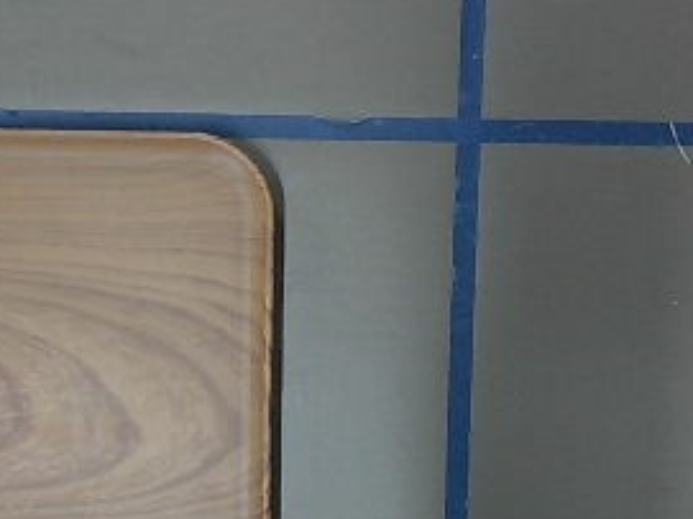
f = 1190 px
<question>Report the depth value at the surface at (x=561, y=205). Use a full sentence.</question>
<answer>Along the camera's viewing axis, the surface at (x=561, y=205) is 507 millimeters out.</answer>
<question>What's the range from the camera to the surface at (x=625, y=19)? Use a full sentence.</question>
<answer>The surface at (x=625, y=19) has a depth from the camera of 502 millimeters.</answer>
<question>At what distance from the camera does the surface at (x=387, y=190) appear? Use a full sentence.</question>
<answer>The surface at (x=387, y=190) is at a depth of 507 millimeters.</answer>
<question>Please determine how far apart the surface at (x=625, y=19) and the surface at (x=451, y=318) are. Use a full sentence.</question>
<answer>The direct distance between the surface at (x=625, y=19) and the surface at (x=451, y=318) works out to 144 millimeters.</answer>
<question>Estimate depth: the surface at (x=438, y=49). Use a full sentence.</question>
<answer>Relative to the camera, the surface at (x=438, y=49) sits at a depth of 504 millimeters.</answer>
<question>What's the length of the vector from the surface at (x=540, y=415) to the surface at (x=561, y=205)? Use a full sentence.</question>
<answer>In the real scene, the surface at (x=540, y=415) and the surface at (x=561, y=205) are separated by 91 millimeters, point to point.</answer>
<question>How distant is the surface at (x=438, y=49) from the surface at (x=387, y=190)? Use a full sentence.</question>
<answer>The 3D distance between the surface at (x=387, y=190) and the surface at (x=438, y=49) comes to 62 millimeters.</answer>
